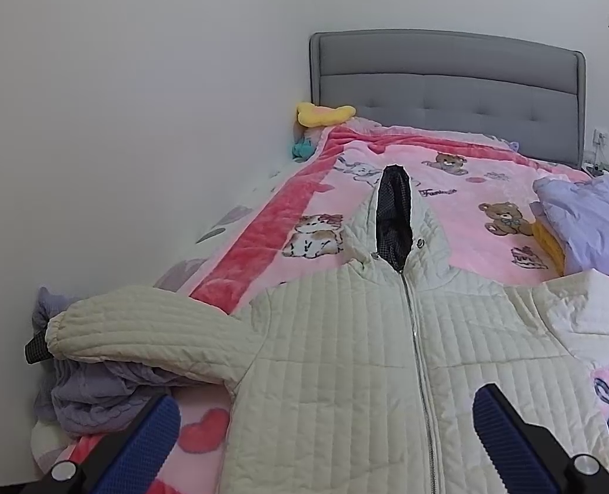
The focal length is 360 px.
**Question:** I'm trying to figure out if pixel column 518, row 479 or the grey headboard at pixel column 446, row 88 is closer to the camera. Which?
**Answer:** It looks like pixel column 518, row 479 is nearer.

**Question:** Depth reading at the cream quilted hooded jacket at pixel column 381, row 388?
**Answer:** About 46 cm.

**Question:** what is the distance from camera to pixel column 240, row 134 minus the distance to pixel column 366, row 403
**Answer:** Around 85 cm deeper.

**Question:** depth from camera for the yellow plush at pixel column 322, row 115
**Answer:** I'd estimate 171 cm.

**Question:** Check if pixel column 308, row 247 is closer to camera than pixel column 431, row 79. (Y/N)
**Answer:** Y.

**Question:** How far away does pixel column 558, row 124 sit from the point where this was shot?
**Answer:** Close to 151 cm.

